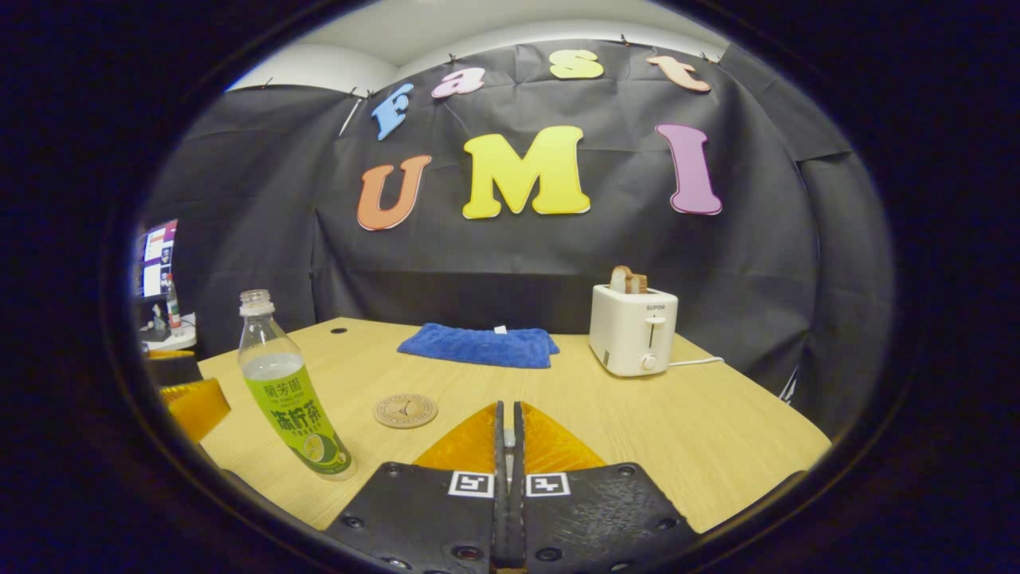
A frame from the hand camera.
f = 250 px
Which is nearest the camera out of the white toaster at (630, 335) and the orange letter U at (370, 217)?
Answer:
white toaster
